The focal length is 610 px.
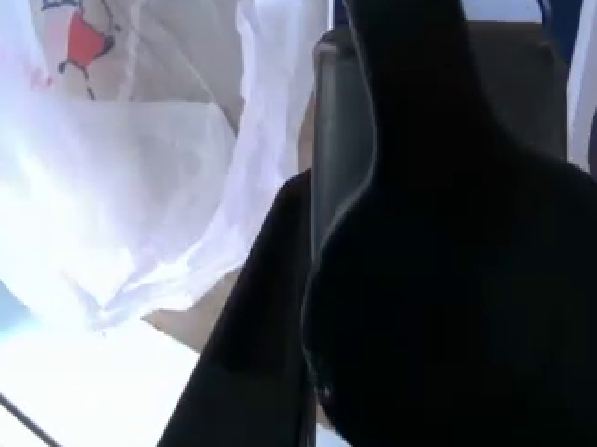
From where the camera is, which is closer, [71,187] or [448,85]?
[448,85]

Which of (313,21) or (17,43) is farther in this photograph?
(17,43)

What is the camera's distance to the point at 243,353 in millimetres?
87

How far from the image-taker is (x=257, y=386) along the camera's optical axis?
8.2 centimetres

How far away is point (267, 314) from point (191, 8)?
11.58 inches

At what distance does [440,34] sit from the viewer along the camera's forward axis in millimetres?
60

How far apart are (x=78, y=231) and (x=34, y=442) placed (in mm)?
2148

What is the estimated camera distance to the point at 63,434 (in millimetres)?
2085

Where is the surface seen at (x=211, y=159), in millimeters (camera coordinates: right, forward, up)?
(-49, 356, 37)

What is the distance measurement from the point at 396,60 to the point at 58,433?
2.304m

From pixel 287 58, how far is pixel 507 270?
0.213 m

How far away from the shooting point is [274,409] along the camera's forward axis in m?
0.079

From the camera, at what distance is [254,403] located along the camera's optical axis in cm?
8.0

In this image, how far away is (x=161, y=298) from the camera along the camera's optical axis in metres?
0.309

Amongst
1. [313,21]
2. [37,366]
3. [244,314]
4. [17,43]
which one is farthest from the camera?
[37,366]

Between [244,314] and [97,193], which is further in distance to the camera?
[97,193]

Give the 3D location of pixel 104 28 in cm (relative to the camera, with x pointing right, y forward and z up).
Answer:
(-11.8, 38.7, 12.1)

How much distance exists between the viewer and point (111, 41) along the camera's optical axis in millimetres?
388

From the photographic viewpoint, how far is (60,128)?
37.1cm

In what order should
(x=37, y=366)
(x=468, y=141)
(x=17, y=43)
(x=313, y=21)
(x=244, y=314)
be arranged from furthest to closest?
(x=37, y=366), (x=17, y=43), (x=313, y=21), (x=244, y=314), (x=468, y=141)

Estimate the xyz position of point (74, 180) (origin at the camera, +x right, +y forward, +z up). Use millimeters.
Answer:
(-130, 372, 26)

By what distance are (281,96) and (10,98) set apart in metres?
0.175

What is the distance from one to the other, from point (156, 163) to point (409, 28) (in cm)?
33.4
